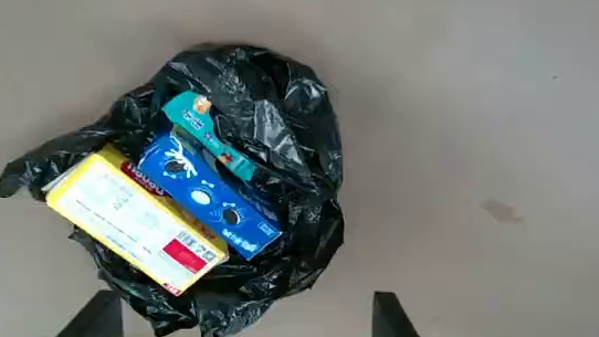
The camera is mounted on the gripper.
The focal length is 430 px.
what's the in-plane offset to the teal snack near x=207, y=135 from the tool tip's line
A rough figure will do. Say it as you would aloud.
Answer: Left: seven centimetres and up: four centimetres
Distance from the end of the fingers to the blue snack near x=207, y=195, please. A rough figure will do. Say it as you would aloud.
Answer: Thirty-two centimetres
